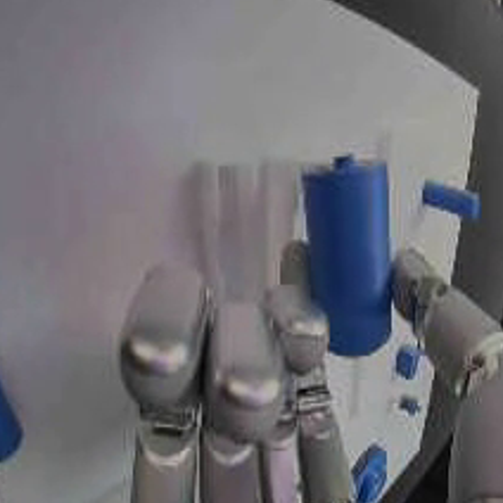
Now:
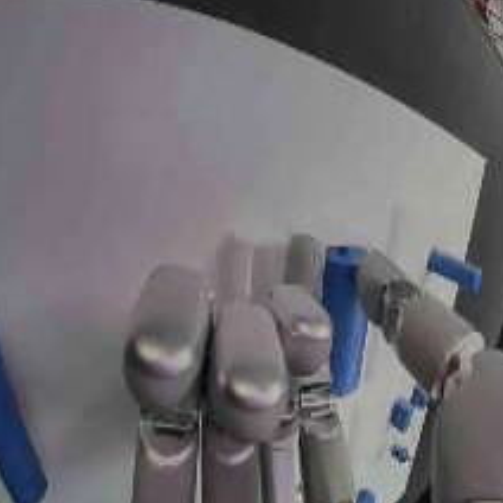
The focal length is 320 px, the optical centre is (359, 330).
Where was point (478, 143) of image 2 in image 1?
[470, 73]
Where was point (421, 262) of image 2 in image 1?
[418, 194]
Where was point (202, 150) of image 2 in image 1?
[170, 78]
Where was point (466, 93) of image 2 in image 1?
[453, 20]
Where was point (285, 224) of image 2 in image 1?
[268, 151]
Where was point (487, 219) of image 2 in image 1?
[487, 155]
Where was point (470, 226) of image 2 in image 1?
[469, 156]
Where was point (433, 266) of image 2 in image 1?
[430, 199]
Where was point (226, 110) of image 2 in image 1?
[192, 36]
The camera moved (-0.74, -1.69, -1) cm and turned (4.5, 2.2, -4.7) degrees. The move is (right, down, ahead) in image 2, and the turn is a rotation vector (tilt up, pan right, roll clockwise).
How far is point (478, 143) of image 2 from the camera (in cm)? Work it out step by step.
Same point in image 1: (470, 73)
Lens distortion: too large to triangulate
Depth ≈ 27.8 cm
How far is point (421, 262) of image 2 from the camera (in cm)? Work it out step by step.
Same point in image 1: (418, 194)
Lens distortion: too large to triangulate
Depth ≈ 24.6 cm
